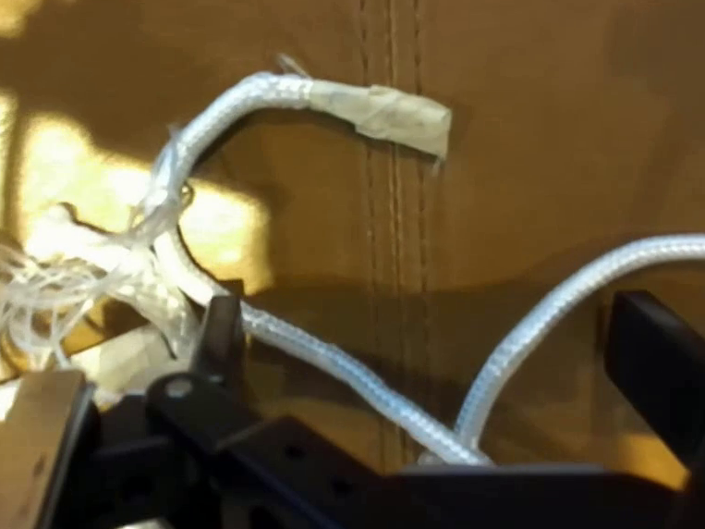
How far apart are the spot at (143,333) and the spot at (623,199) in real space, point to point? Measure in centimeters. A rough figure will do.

11 cm.

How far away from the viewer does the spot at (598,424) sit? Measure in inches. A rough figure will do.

6 in.

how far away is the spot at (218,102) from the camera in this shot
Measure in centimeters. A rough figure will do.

15 cm.

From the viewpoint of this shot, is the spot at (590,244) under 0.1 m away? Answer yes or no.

No.

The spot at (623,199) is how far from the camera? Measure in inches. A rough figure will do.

6 in.

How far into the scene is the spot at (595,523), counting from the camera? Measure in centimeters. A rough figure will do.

9 cm.

